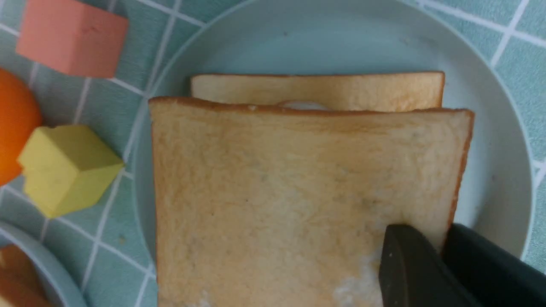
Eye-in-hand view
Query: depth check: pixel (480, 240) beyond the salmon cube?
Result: no
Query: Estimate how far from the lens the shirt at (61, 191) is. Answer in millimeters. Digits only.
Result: no shirt in this image
